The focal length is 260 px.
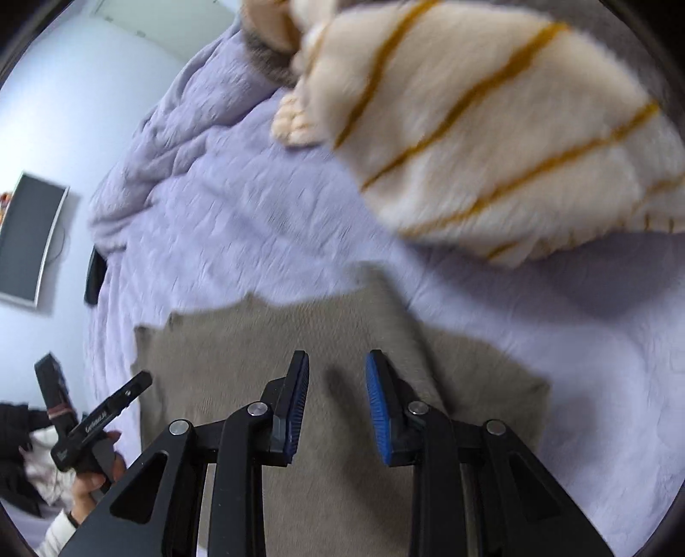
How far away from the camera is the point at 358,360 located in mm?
135

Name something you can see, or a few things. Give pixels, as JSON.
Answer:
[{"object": "wall screen", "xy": [30, 240]}]

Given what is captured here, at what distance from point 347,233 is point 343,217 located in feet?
0.03

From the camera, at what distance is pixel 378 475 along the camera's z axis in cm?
11.4

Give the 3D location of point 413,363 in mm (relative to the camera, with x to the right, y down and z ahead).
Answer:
(33, 31, 106)

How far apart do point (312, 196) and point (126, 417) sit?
1.682 feet

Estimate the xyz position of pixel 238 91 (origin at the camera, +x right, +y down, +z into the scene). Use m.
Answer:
(-0.136, -0.278, 0.268)

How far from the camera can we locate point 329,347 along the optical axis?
0.477 ft

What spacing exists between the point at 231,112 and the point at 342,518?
45.1cm

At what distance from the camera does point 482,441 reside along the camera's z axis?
61mm

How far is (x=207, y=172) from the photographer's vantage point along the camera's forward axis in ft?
0.90

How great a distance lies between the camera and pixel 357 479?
120 mm

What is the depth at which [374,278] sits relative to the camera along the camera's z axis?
13.5 cm

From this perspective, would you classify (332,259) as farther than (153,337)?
No

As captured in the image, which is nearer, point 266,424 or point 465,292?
point 266,424

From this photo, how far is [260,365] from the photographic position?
169mm

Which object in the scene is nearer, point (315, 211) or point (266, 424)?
point (266, 424)

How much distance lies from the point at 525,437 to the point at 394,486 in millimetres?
71
